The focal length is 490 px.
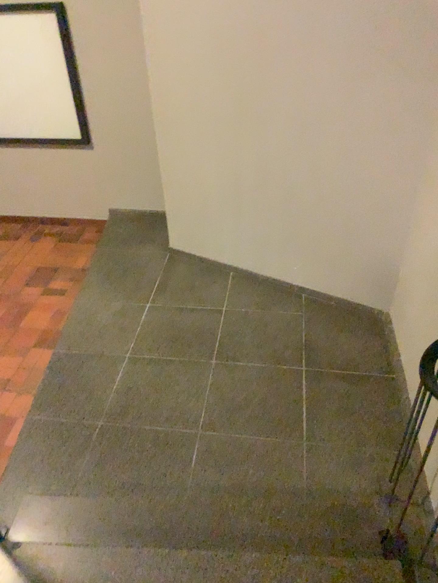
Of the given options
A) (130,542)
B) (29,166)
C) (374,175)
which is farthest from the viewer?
(29,166)

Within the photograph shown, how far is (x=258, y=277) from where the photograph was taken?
3.82 meters

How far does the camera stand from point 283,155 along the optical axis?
317cm

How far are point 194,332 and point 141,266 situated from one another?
3.14 feet

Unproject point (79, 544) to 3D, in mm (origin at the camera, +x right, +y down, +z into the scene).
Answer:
(-569, 1068, 2002)

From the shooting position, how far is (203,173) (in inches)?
141

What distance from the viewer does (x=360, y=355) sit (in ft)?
10.3

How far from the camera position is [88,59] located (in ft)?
13.1

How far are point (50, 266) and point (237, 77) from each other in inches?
94.4

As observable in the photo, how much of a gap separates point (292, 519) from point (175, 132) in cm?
262

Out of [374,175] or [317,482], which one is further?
[374,175]

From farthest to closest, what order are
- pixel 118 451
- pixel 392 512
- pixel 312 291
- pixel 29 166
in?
pixel 29 166 > pixel 312 291 > pixel 118 451 > pixel 392 512

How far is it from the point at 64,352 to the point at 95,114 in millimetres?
2200

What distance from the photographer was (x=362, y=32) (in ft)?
8.36

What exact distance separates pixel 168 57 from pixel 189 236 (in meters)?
1.37

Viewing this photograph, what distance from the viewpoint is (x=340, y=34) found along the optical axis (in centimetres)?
261

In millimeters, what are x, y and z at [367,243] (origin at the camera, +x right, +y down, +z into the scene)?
(980, -273, 3195)

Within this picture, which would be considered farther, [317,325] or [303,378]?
[317,325]

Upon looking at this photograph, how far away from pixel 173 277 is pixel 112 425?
144 cm

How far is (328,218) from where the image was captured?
3244 millimetres

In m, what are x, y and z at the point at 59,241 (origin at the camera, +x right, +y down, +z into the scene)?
(-1.54, -0.43, 4.72)

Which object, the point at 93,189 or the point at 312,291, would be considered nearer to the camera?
the point at 312,291

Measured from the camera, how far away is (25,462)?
2602mm
